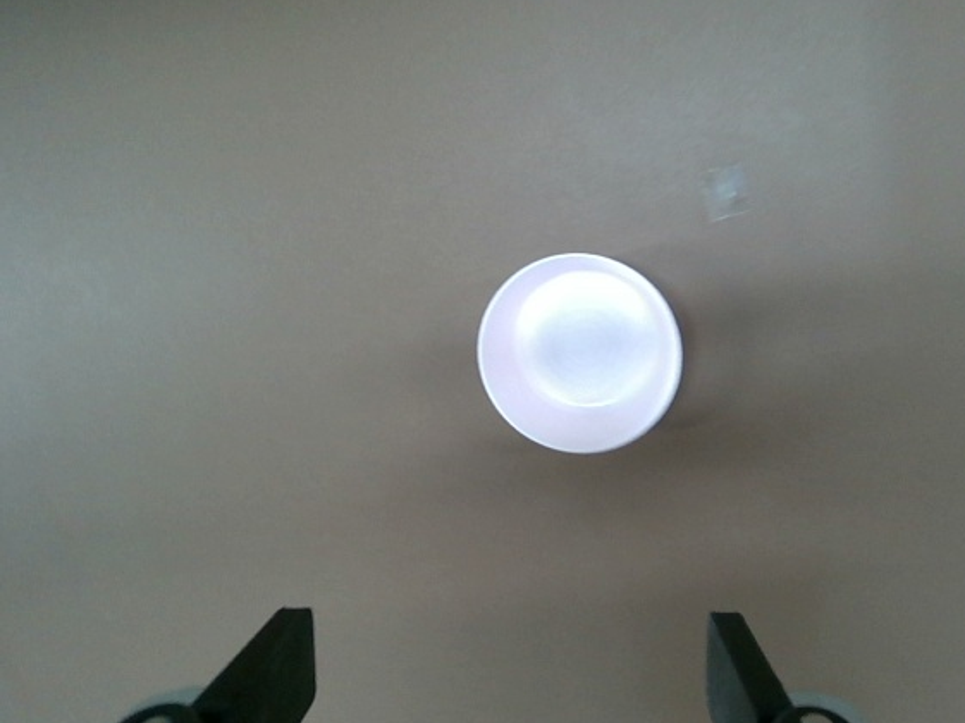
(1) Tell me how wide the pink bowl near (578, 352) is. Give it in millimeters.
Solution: about 125 mm
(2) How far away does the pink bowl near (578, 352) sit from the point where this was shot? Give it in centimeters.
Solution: about 42.9 cm
